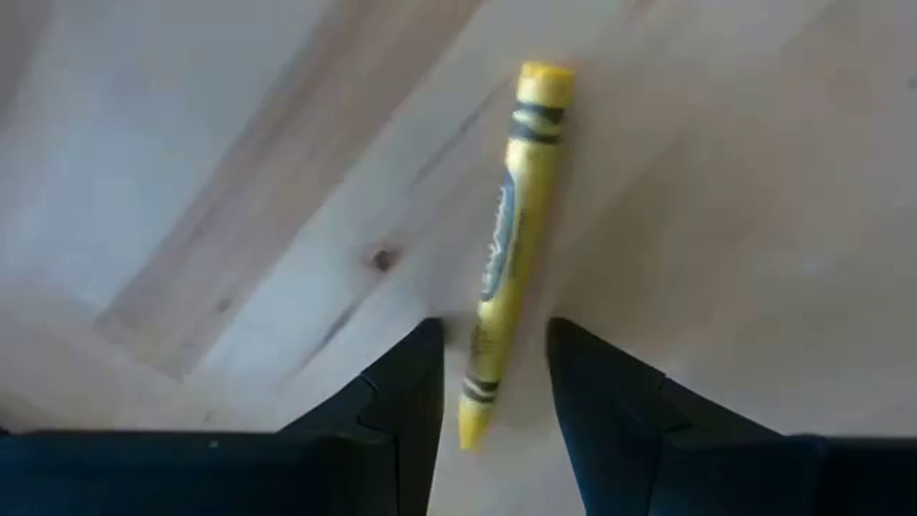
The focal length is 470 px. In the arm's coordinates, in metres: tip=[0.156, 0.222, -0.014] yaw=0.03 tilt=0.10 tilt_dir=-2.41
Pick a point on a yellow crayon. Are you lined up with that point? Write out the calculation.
Yellow crayon: at (505, 245)
Where the gripper would land: (504, 342)
Offset right in the image ≈ -0.001 m
Offset up in the image ≈ 0.027 m
Image right, in the arm's axes = (cos(yaw), sin(yaw)) = (cos(0.03), sin(0.03)) = (1.000, 0.030)
Image up, in the arm's axes = (-sin(yaw), cos(yaw)) = (-0.030, 1.000)
Move = offset right × image right + offset up × image up = -0.001 × (1.000, 0.030) + 0.027 × (-0.030, 1.000) = (-0.002, 0.027) m
Target = tip + move = (0.156, 0.222) + (-0.002, 0.027) = (0.154, 0.249) m
Distance to move = √((-0.002)² + 0.027²) = 0.027 m
Lined up (within 0.02 m)? 0.027 ≥ 0.02, so no
